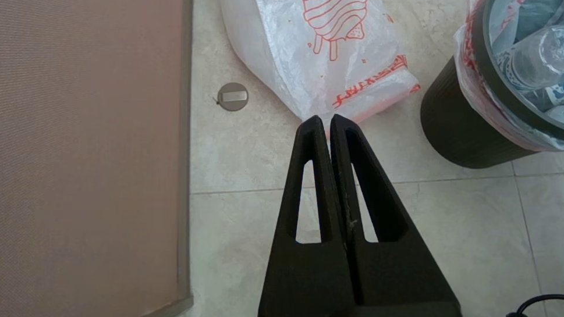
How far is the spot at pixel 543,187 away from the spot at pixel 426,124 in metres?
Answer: 0.253
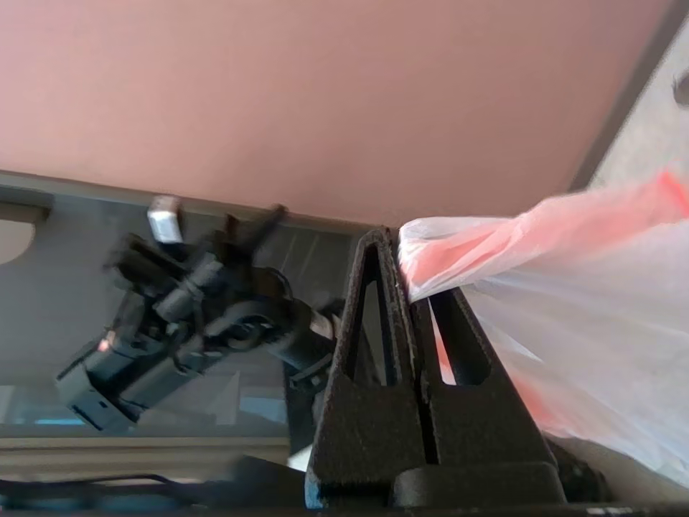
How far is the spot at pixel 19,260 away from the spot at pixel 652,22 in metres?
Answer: 1.051
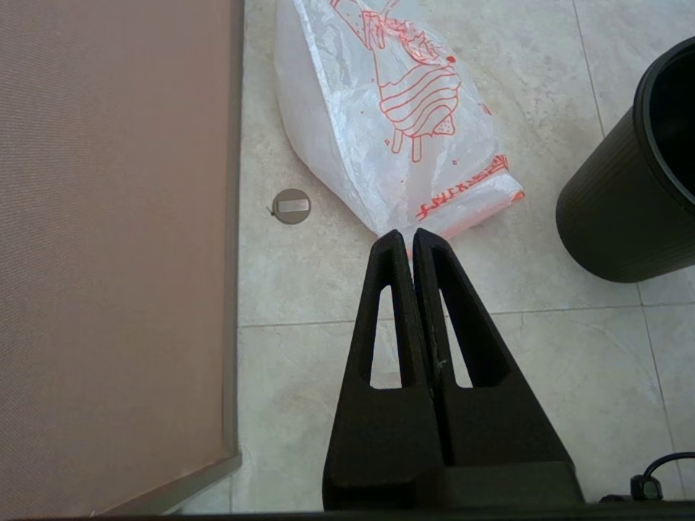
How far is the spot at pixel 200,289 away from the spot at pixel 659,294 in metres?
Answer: 0.667
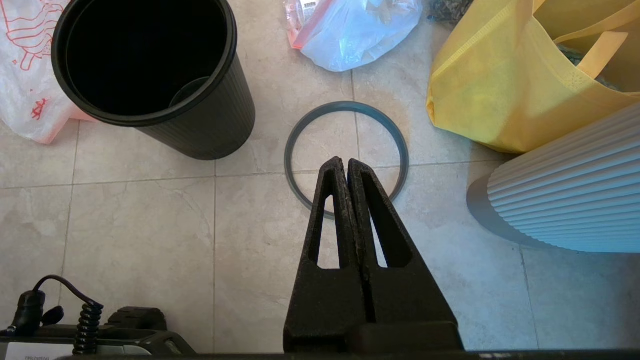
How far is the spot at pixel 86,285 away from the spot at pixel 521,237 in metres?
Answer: 0.854
